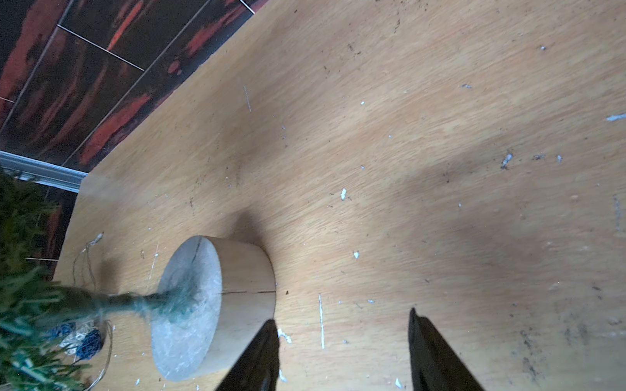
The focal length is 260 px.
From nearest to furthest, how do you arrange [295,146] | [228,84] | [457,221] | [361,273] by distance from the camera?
[457,221] → [361,273] → [295,146] → [228,84]

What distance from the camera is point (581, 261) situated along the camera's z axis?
10.9 centimetres

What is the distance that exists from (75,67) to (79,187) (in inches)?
15.05

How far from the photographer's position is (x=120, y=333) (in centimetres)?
37.4

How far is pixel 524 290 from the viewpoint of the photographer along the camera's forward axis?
0.120 m

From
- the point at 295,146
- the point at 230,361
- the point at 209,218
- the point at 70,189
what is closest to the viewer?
the point at 230,361

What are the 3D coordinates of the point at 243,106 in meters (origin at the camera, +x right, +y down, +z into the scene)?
(-0.085, -0.105, 0.334)

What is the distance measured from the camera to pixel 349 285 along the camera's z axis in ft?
0.593

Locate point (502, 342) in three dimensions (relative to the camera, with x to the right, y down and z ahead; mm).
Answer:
(93, 67, 121)

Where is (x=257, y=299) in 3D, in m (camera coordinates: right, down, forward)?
(-0.041, 0.074, 0.207)

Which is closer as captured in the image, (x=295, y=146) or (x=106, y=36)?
(x=295, y=146)

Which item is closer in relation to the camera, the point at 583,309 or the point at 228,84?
the point at 583,309

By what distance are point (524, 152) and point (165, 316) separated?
10.00 inches

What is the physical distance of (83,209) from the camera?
0.659 m

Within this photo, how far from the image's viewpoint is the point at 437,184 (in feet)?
0.520

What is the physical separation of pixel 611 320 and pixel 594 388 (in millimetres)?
27

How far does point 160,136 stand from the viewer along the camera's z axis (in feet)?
1.587

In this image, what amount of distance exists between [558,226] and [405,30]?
174 millimetres

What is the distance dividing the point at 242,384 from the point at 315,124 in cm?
20.4

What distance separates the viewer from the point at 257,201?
267 millimetres

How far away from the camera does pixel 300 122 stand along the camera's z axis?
0.846 ft

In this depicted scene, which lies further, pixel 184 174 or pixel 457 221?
pixel 184 174

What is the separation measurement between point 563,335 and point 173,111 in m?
0.549
